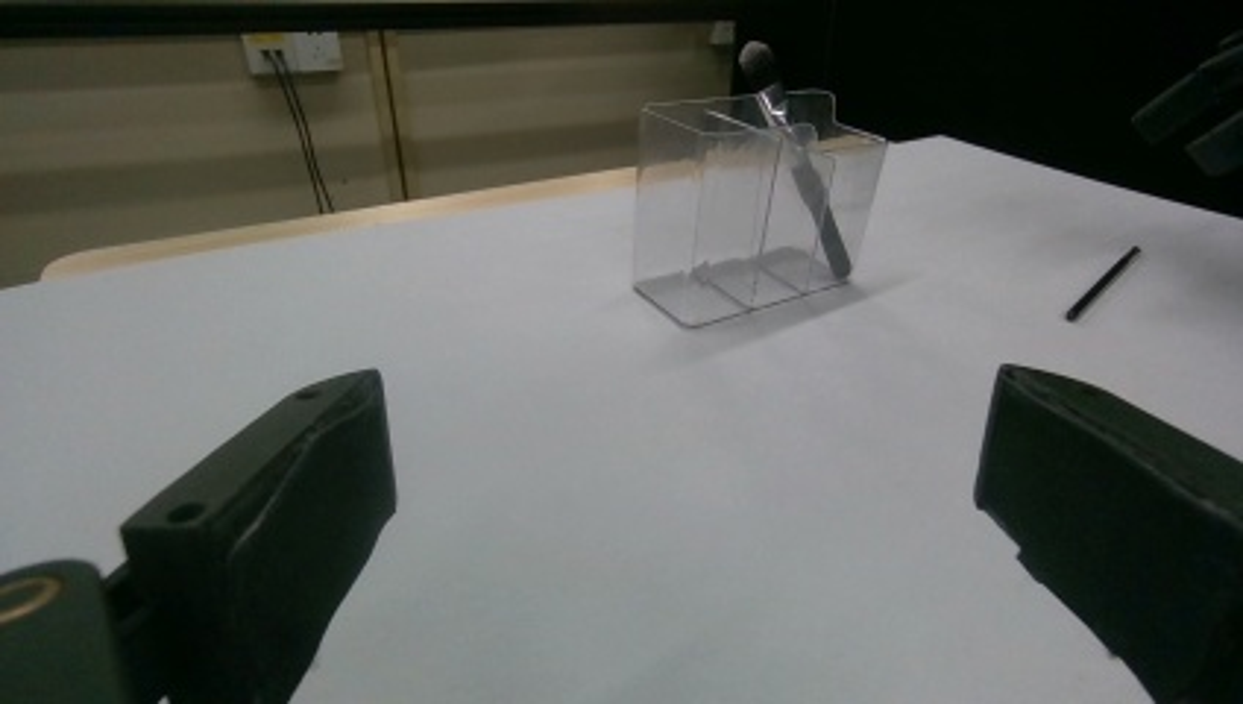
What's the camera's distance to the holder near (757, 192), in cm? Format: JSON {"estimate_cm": 30.5}
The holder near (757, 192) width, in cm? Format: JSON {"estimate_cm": 13.2}
